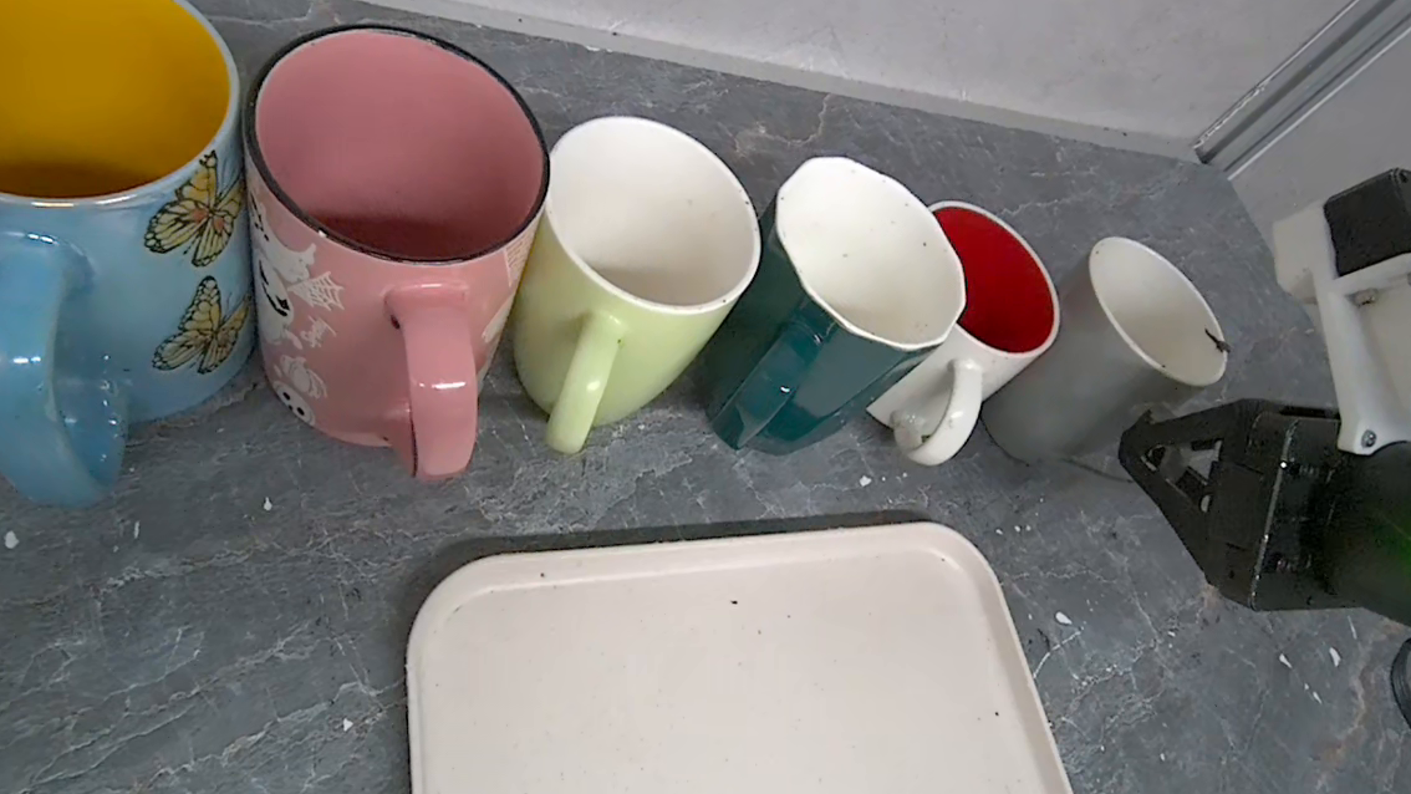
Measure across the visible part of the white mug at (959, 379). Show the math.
Actual size ≈ 12.5 cm
Opposite edges: (932, 464), (1008, 227)
Apparent size = √((1008 − 932)² + (464 − 227)²) = 249 px
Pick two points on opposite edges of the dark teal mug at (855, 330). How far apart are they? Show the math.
Actual size ≈ 6.6 cm
Opposite edges: (751, 284), (918, 359)
Apparent size = √((918 − 751)² + (359 − 284)²) = 183 px
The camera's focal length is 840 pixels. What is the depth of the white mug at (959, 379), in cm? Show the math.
Depth = focal length × actual size ÷ apparent size = 840 × 12.5 ÷ 249 = 42.2 cm
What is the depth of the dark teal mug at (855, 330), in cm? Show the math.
Depth = focal length × actual size ÷ apparent size = 840 × 6.6 ÷ 183 = 30.3 cm
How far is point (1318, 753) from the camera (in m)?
0.453
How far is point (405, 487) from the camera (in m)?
0.324
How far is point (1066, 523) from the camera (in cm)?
46.0
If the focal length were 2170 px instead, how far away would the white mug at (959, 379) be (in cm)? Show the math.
Depth = focal length × actual size ÷ apparent size = 2170 × 12.5 ÷ 249 = 108.9 cm
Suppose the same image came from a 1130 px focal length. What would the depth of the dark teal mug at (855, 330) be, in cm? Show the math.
Depth = focal length × actual size ÷ apparent size = 1130 × 6.6 ÷ 183 = 40.8 cm
